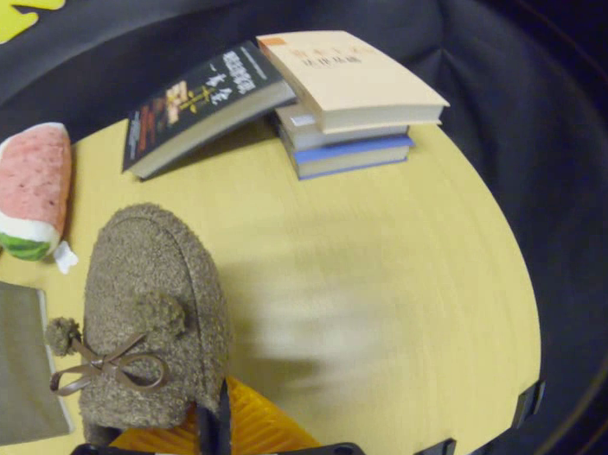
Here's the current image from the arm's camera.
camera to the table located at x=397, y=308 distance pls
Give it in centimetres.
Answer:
27.7 centimetres
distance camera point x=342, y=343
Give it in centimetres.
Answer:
26.0 centimetres
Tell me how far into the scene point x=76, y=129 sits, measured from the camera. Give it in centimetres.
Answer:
47.3 centimetres
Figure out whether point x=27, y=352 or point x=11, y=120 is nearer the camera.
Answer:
point x=27, y=352
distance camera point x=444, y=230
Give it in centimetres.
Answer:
32.3 centimetres
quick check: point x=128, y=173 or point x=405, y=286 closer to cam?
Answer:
point x=405, y=286
